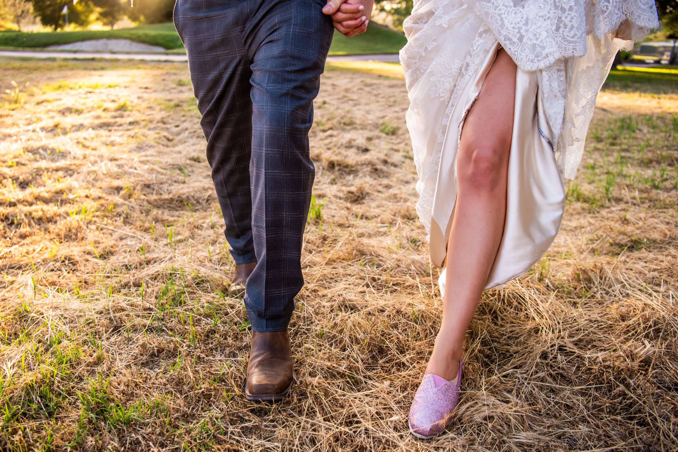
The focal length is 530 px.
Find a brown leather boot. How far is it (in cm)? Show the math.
Pixel: (269, 367)
Edge pixels: (264, 401), (275, 332)
Span in pixels = √((275 − 264)² + (401 − 332)²) = 70 px
Actual span ≈ 14.8 cm
Distance = focal length × actual span ÷ span in pixels = 530 × 14.8 ÷ 70 = 112.1 cm
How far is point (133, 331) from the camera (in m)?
1.306
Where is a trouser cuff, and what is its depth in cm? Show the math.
Pixel: (268, 323)
Edge pixels: (249, 321), (288, 324)
Span in pixels = √((288 − 249)² + (324 − 321)²) = 39 px
Actual span ≈ 8.4 cm
Distance = focal length × actual span ÷ span in pixels = 530 × 8.4 ÷ 39 = 114.2 cm
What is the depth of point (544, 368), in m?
1.213
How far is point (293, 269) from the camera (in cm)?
112.0
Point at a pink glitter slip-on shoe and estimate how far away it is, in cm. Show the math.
Pixel: (433, 404)
Edge pixels: (417, 437), (460, 360)
Span in pixels = √((460 − 417)² + (437 − 360)²) = 88 px
Actual span ≈ 17.8 cm
Distance = focal length × actual span ÷ span in pixels = 530 × 17.8 ÷ 88 = 107.2 cm
